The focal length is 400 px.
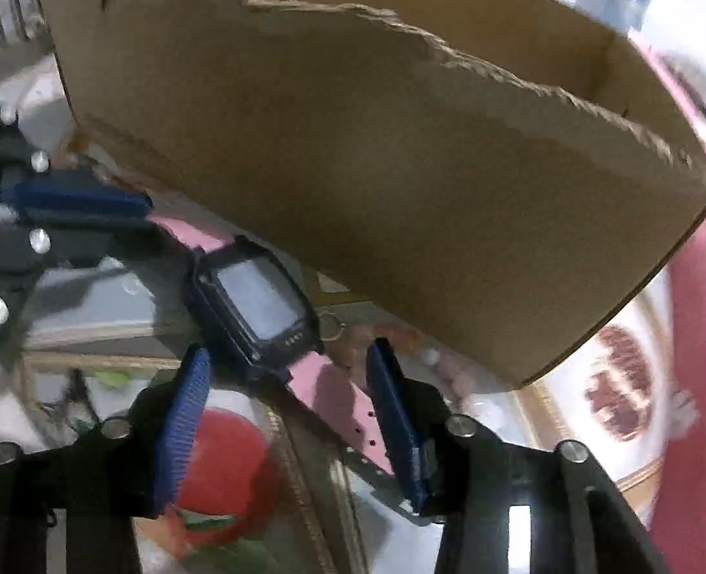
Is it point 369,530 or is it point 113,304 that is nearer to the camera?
point 369,530

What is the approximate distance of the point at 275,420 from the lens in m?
0.115

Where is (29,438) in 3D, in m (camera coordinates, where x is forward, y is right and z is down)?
(0.095, -0.105, 0.055)

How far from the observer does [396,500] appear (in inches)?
4.17

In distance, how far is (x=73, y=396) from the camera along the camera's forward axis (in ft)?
0.341

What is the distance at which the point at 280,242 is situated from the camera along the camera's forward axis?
0.526ft

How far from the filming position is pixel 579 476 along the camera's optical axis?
2.35 inches

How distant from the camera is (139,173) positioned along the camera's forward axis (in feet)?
0.562

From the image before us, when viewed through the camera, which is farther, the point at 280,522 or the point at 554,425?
the point at 554,425

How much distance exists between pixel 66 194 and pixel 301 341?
94 millimetres

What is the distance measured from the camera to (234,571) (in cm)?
8.7

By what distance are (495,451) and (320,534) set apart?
0.059 metres

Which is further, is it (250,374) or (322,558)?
(250,374)

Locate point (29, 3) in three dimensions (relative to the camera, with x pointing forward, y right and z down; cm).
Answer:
(131.7, -185.8, -169.5)

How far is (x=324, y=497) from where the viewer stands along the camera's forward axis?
103 millimetres

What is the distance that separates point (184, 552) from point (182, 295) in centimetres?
8.7

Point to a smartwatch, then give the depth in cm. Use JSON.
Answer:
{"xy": [254, 304], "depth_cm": 12.3}

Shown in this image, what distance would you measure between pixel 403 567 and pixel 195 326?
10.3 cm
